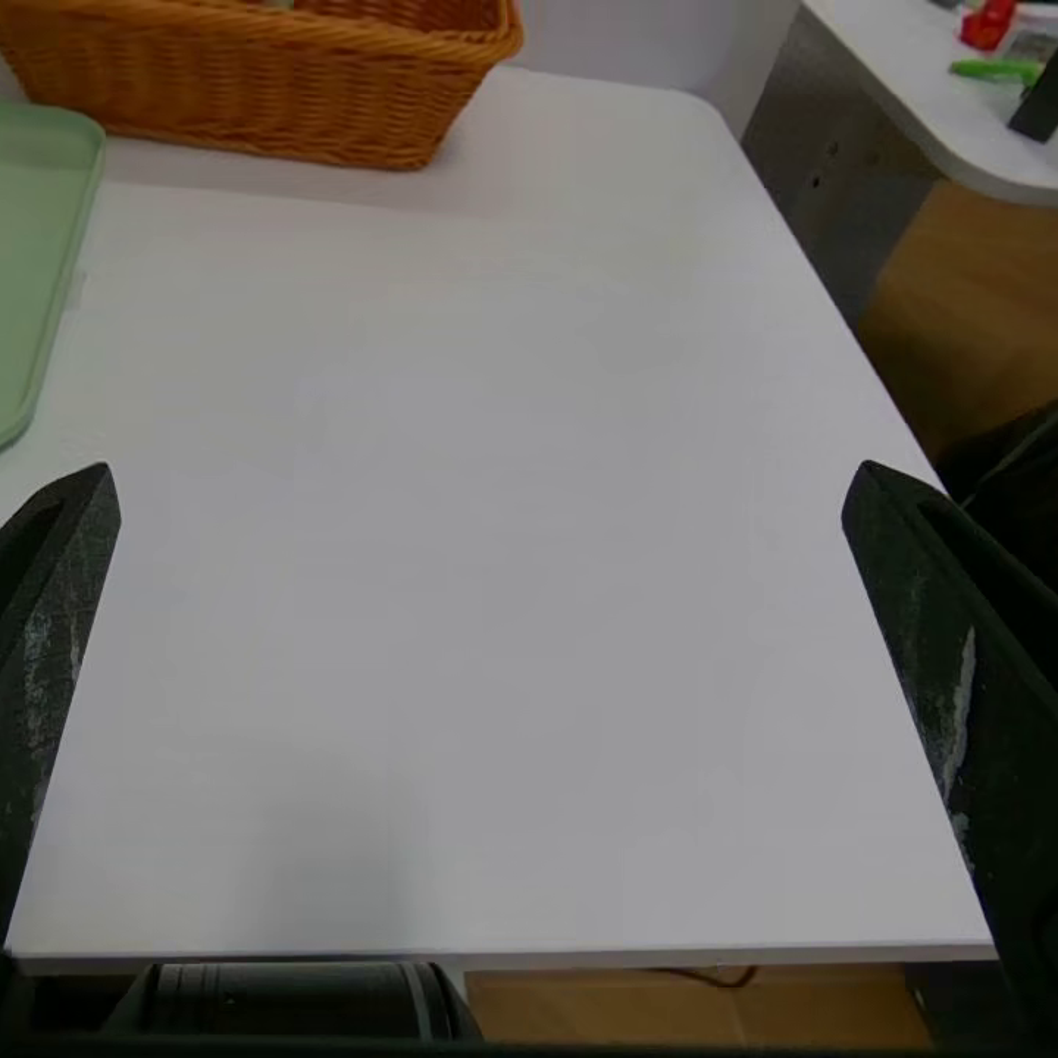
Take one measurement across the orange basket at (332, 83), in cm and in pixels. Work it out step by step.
True size ≈ 24.0 cm
Opposite edges: (22, 84), (478, 84)
Apparent size = 478 - 22 = 456 px
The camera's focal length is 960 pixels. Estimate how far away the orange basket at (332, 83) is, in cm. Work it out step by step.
Depth = focal length * true size / apparent size = 960 * 24.0 / 456 = 50.5 cm
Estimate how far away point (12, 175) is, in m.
0.485
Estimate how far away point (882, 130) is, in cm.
94.8
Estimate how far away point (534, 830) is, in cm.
29.9
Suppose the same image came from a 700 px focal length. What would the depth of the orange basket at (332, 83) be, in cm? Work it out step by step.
Depth = focal length * true size / apparent size = 700 * 24.0 / 456 = 36.8 cm
